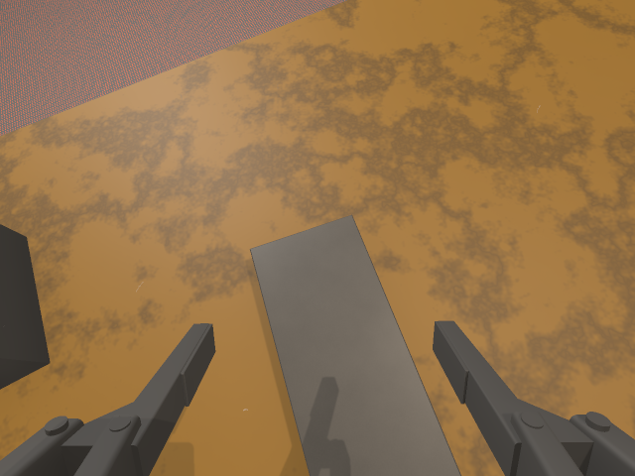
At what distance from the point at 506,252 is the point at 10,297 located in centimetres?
39.1

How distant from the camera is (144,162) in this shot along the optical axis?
0.353 meters

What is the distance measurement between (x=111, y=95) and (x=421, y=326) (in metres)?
0.404

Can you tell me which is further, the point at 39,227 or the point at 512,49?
the point at 512,49

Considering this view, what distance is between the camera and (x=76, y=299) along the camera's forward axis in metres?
0.300

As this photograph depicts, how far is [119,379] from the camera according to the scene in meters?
0.270

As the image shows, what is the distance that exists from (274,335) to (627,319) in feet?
0.830

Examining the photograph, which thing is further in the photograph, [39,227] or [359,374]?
[39,227]

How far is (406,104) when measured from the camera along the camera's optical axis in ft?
1.154

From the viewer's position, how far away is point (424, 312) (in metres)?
0.269

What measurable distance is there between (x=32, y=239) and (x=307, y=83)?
30.6cm

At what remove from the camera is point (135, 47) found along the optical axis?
153.5cm

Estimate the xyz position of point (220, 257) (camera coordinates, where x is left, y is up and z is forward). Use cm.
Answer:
(8.3, -1.7, 30.3)

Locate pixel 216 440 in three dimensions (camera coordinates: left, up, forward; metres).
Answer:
(0.070, -0.142, 0.247)

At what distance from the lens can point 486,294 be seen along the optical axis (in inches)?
10.64

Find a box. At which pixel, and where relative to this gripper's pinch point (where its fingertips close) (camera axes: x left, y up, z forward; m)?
(346, 359), offset (-0.018, -0.045, 0.106)

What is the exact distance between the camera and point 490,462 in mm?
227
